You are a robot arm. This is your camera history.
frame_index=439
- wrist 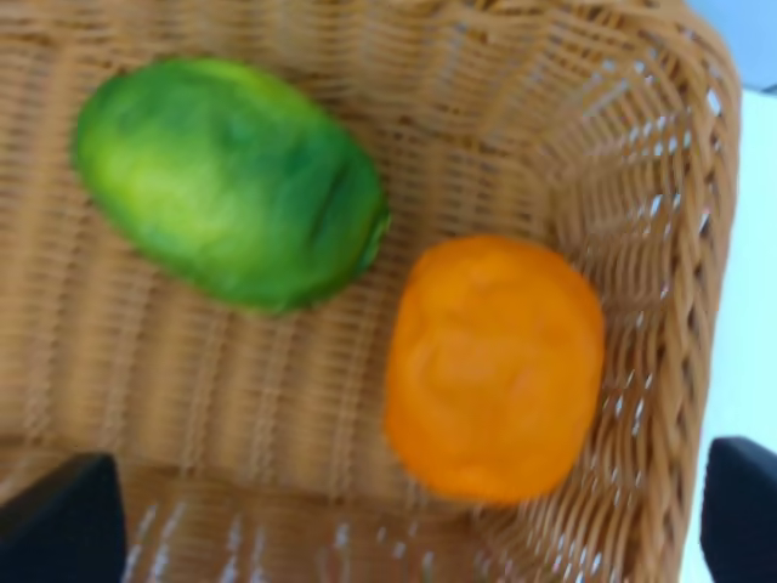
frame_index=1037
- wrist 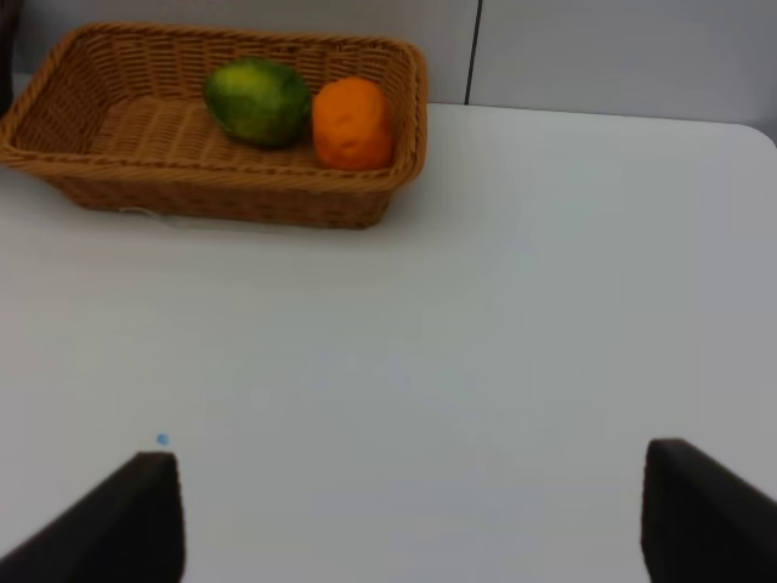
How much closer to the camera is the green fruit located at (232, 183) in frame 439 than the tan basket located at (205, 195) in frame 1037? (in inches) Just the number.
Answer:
13.0
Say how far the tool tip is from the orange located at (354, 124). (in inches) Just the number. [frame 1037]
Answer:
17.0
